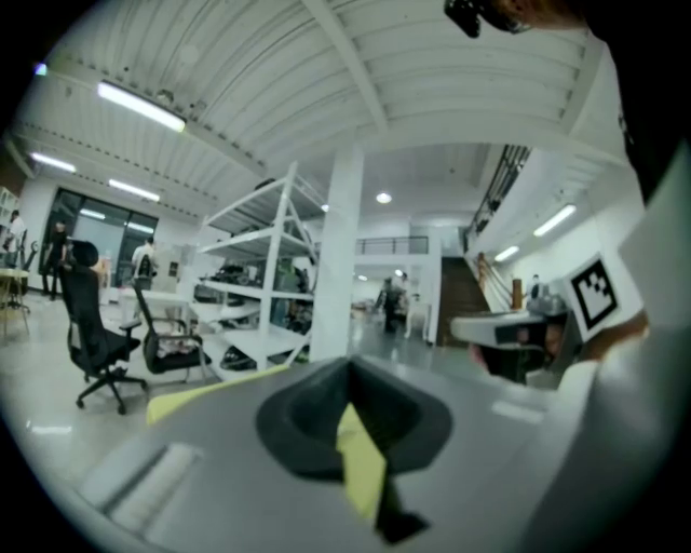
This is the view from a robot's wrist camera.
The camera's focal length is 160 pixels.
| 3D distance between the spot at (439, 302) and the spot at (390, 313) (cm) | 125.8 |
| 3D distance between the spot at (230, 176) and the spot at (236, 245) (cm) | 200.0 |
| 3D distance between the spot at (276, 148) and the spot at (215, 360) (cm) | 273.5 |
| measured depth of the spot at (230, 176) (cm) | 227.9 |
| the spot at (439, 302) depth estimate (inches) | 105.5 |
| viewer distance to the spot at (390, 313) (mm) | 3674 |
